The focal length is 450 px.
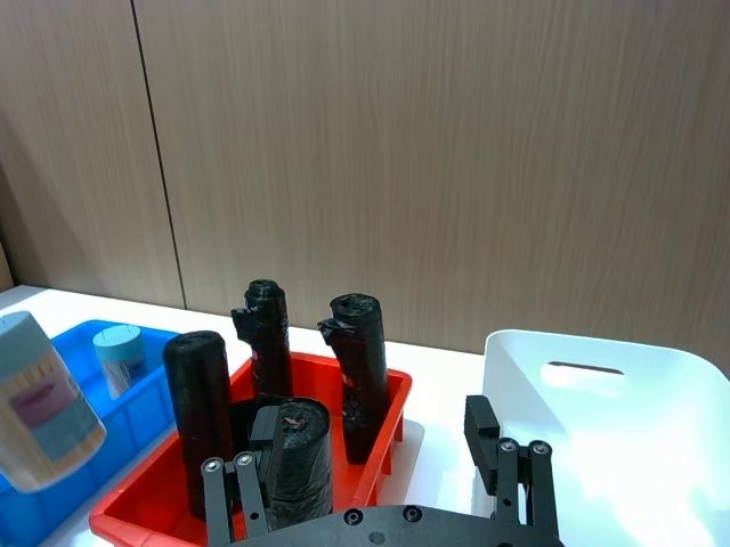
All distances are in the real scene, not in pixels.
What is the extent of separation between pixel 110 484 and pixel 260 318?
20.3 centimetres

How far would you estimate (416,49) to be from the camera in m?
0.51

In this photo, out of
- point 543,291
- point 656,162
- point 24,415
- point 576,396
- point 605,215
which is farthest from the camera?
point 543,291

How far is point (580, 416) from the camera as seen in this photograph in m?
0.45

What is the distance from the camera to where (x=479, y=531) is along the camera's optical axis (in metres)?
0.10

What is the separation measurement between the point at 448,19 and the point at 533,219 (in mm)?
246

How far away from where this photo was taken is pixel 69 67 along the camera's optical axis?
2.137ft

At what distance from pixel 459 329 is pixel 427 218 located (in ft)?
0.54

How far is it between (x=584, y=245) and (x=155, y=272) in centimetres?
64.8

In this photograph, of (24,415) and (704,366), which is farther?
(704,366)

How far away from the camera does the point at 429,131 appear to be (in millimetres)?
539

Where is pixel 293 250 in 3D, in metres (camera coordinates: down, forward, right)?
(-0.035, 0.654, -0.100)

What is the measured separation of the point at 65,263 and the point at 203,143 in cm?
38.9

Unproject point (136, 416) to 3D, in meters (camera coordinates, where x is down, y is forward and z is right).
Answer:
(0.140, 0.436, -0.222)

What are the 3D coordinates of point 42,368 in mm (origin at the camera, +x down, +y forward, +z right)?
(47, 220, -158)

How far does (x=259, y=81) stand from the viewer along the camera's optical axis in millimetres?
583

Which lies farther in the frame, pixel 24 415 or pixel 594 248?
pixel 594 248

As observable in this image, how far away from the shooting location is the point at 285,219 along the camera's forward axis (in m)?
0.64

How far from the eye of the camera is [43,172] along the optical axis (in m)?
0.74

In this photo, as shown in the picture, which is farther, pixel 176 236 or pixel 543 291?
pixel 176 236

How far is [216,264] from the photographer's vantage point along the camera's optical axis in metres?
0.70

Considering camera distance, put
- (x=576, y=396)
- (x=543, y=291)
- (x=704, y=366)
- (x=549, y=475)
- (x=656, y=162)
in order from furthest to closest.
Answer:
1. (x=543, y=291)
2. (x=656, y=162)
3. (x=576, y=396)
4. (x=704, y=366)
5. (x=549, y=475)

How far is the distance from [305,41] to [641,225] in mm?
451
